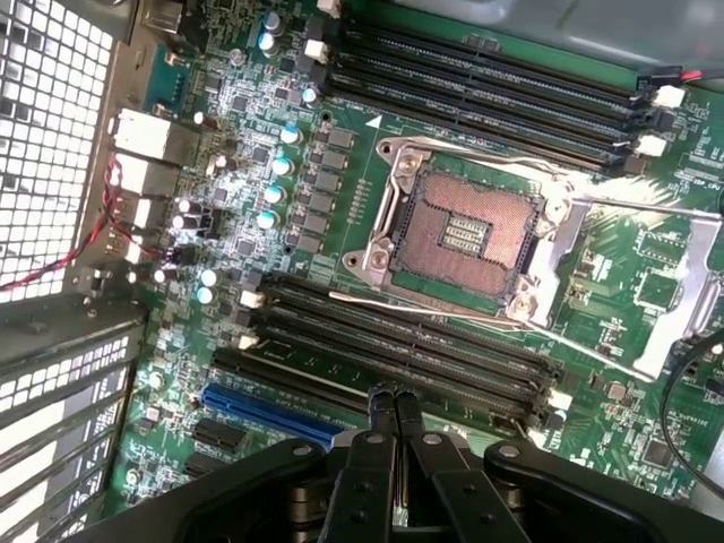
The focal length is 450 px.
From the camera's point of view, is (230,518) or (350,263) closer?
(230,518)

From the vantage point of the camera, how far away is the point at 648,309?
0.667 feet

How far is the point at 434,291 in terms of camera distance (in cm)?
21.3

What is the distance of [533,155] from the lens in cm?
20.1

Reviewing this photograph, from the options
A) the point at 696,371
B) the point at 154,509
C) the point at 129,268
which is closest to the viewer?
the point at 154,509

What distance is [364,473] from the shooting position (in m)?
0.091

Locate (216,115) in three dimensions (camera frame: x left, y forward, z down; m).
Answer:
(0.071, 0.218, -0.079)

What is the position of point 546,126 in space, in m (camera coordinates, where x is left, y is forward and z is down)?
(-0.083, 0.197, -0.067)

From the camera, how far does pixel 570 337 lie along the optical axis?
20.9cm

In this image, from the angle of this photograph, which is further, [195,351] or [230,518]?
[195,351]

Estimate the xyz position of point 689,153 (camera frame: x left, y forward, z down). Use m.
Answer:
(-0.144, 0.193, -0.054)

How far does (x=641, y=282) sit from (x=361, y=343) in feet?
0.437

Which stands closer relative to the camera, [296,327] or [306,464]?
[306,464]

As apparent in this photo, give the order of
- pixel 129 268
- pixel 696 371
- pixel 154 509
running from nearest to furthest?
pixel 154 509 → pixel 696 371 → pixel 129 268

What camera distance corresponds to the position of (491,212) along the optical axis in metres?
0.206

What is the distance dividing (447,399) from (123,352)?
0.532 ft

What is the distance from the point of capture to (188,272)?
229 millimetres

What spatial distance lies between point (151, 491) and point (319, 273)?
15.7cm

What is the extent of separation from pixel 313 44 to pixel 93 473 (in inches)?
9.50

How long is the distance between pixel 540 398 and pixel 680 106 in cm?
14.2

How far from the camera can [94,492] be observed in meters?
0.238

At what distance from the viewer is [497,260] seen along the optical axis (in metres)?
0.207

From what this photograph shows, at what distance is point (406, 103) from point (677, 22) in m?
0.103
